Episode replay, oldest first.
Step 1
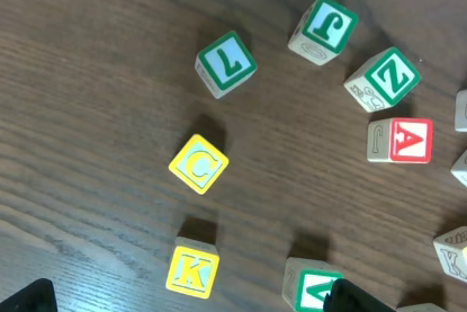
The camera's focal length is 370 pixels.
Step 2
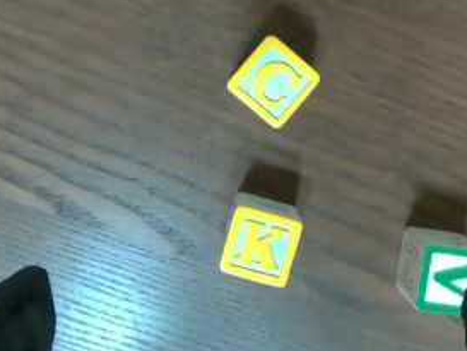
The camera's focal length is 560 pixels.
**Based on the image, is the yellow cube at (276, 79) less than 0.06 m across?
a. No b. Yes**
b. Yes

